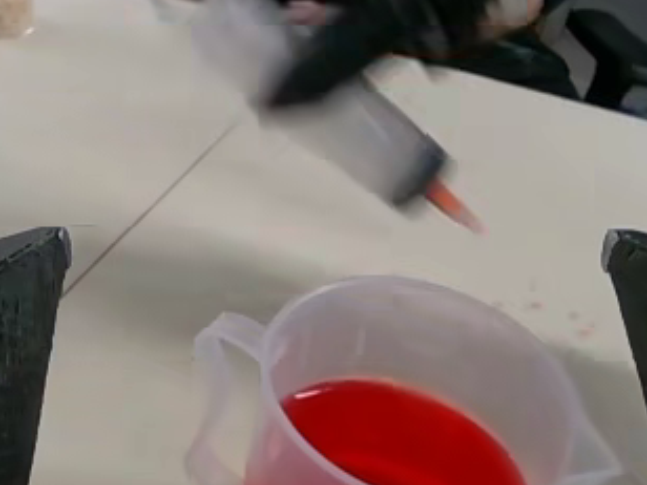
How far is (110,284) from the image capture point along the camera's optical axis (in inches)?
15.54

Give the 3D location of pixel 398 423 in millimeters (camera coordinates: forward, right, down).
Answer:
(279, 24, 59)

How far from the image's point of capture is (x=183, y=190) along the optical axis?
475mm

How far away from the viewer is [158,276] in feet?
1.33

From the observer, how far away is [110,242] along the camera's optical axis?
1.386ft

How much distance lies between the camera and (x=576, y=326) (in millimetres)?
419

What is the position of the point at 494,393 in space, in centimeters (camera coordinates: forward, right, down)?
(27.5, 5.5, 4.9)

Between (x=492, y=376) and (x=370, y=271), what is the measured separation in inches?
6.34

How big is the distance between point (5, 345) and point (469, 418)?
0.726ft

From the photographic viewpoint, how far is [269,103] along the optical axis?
1.052 ft

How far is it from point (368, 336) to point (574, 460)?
0.08 metres

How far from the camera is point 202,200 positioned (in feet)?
1.54

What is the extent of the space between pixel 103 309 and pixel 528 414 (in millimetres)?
201

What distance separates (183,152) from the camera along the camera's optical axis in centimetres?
51.2

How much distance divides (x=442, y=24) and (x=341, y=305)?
0.358ft

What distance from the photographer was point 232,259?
0.43m

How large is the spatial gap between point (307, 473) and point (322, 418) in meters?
0.06

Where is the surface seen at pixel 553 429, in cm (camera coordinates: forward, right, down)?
(25.5, 6.8, 5.6)
